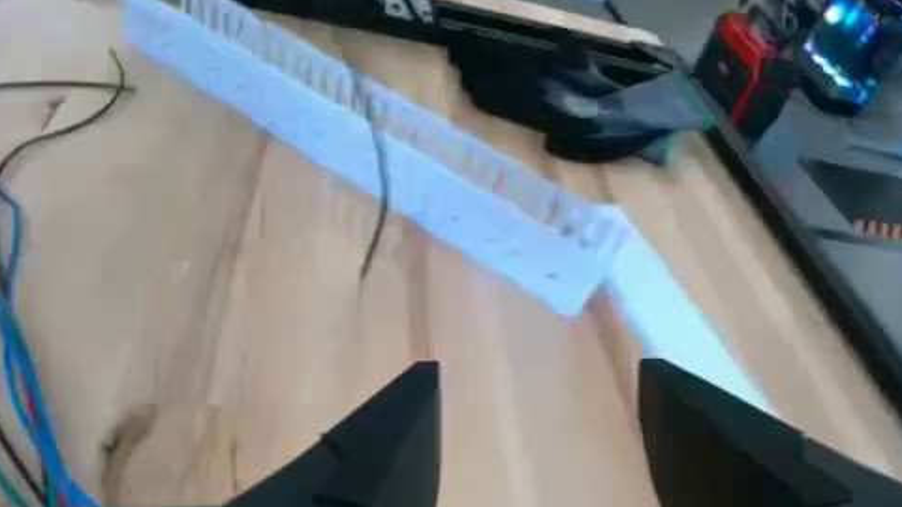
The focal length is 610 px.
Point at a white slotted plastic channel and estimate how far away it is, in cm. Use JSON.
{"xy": [532, 231], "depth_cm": 35.7}
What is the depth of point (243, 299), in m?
0.32
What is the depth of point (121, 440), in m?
0.25
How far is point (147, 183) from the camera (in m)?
0.36
